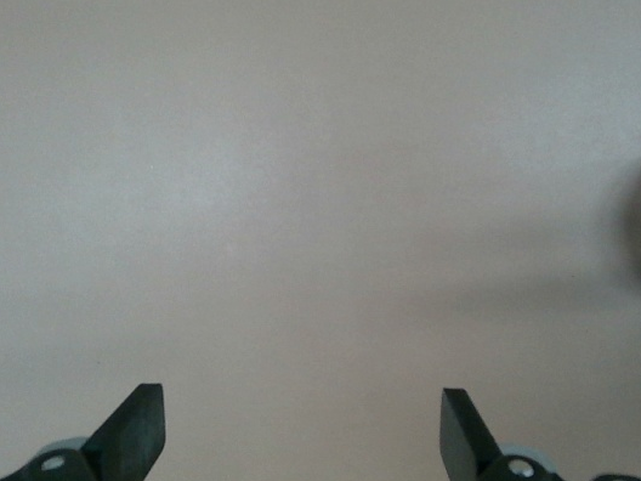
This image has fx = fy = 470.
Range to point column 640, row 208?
around 539 mm
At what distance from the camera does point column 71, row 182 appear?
around 587 mm
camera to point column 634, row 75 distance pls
around 528 mm
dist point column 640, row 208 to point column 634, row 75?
around 153 mm
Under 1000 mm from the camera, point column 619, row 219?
yep
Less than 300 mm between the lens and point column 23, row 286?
nope
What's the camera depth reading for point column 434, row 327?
around 567 mm
